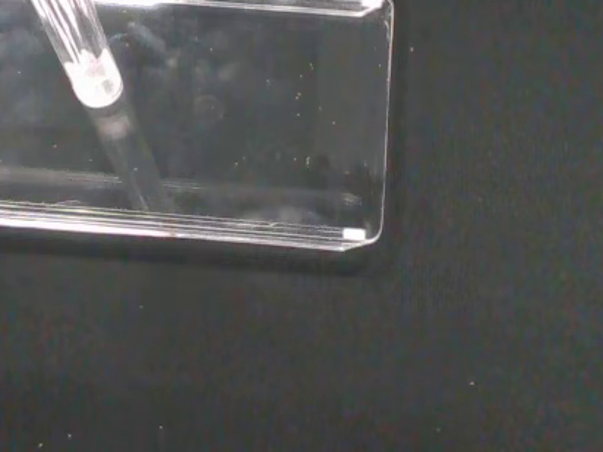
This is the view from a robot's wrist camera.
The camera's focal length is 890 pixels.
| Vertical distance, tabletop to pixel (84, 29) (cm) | 5 |
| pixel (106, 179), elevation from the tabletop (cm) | 0 |
